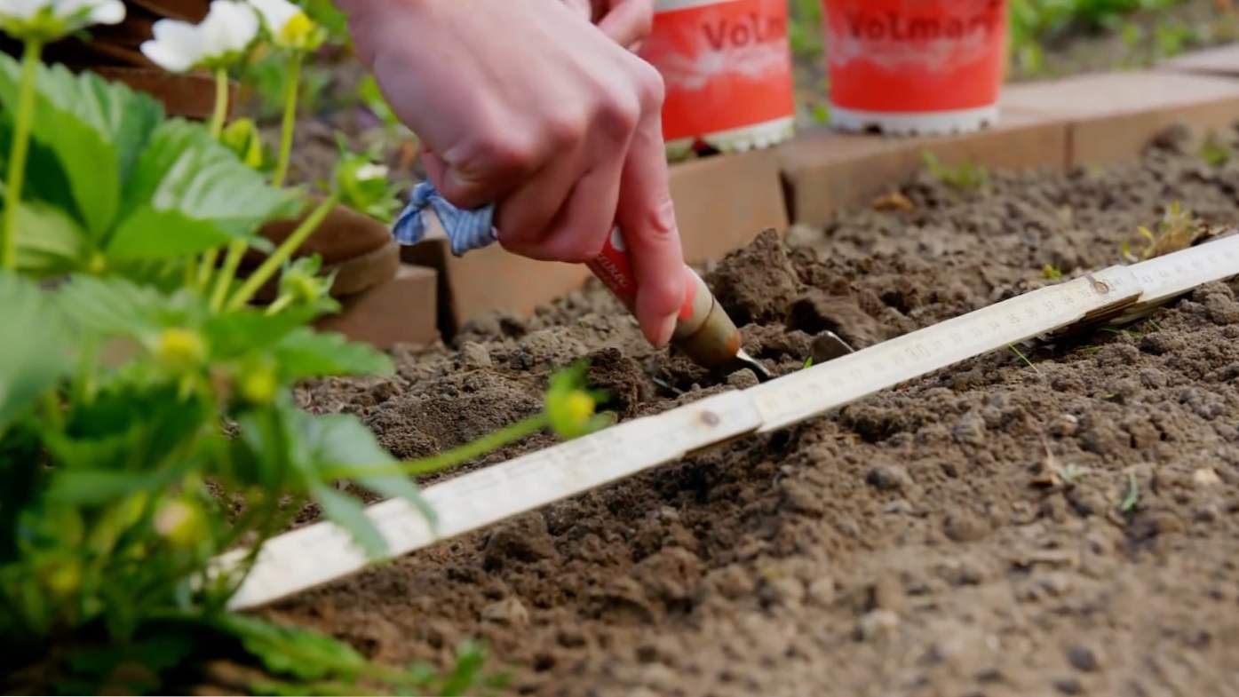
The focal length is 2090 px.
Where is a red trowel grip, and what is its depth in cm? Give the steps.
Position in the image: (694, 312)
Endpoints: (601, 253), (736, 352)
Size in the image = sqrt((736 - 601)^2 + (352 - 253)^2) = 167 px
Physical size: about 7.1 cm
Distance = focal length * physical size / size in the image = 2090 * 7.1 / 167 = 88.9 cm
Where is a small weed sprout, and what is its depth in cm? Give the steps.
Position in the image: (1164, 234)
Endpoints: (1123, 257), (1195, 219)
Size in the image = sqrt((1195 - 1123)^2 + (257 - 219)^2) = 81 px
Physical size: about 4.0 cm
Distance = focal length * physical size / size in the image = 2090 * 4.0 / 81 = 103.2 cm
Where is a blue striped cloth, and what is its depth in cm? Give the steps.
Position in the image: (448, 216)
Endpoints: (401, 212), (495, 232)
Size in the image = sqrt((495 - 401)^2 + (232 - 212)^2) = 96 px
Physical size: about 3.9 cm
Distance = focal length * physical size / size in the image = 2090 * 3.9 / 96 = 84.9 cm
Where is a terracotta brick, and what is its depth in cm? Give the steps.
Position in the image: (897, 159)
Endpoints: (786, 181), (1066, 131)
Size in the image = sqrt((1066 - 786)^2 + (181 - 131)^2) = 284 px
Physical size: about 17.3 cm
Distance = focal length * physical size / size in the image = 2090 * 17.3 / 284 = 127.3 cm
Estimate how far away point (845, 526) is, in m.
0.74
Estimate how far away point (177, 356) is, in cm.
60.0
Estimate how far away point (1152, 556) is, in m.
0.72
